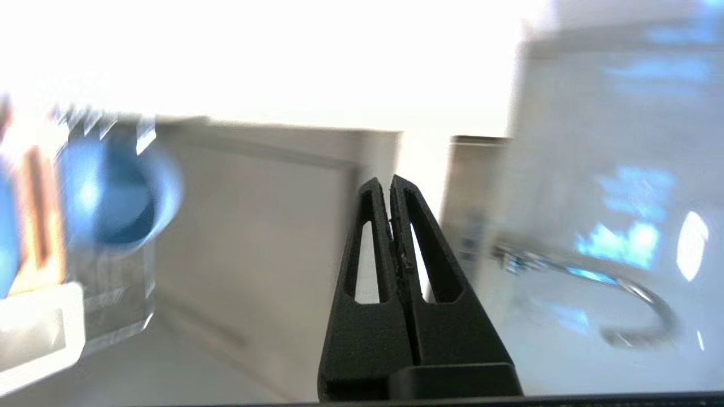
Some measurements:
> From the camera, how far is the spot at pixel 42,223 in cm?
34 cm
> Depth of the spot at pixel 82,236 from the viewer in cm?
38 cm
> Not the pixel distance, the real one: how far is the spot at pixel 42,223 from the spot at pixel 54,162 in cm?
6 cm
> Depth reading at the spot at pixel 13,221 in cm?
32 cm
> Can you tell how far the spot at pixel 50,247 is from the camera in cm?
35 cm
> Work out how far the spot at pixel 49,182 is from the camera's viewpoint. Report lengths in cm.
34 cm
